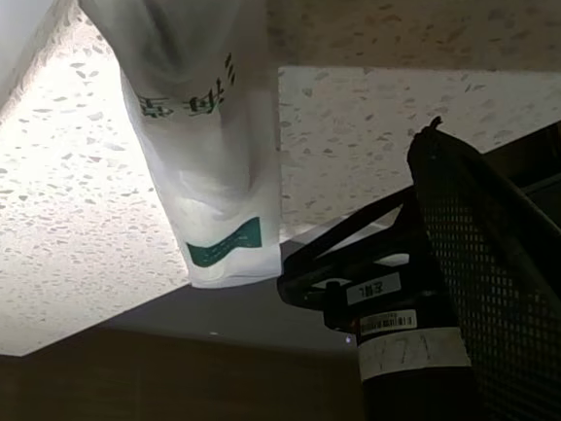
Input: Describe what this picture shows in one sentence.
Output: A black gripper reaches in from the right beside a whitish plastic package with dark green print, which lies over the edge of a pale speckled counter.
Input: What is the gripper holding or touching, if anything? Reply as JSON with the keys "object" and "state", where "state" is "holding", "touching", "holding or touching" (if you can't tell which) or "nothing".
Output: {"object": "whitish plastic package with green print", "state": "holding or touching"}
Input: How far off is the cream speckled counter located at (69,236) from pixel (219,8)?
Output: I'd say 0.162 m.
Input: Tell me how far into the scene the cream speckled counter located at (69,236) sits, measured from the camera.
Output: That's 0.246 m.
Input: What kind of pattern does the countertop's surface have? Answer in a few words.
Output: Speckled, with small greyish-brown flecks
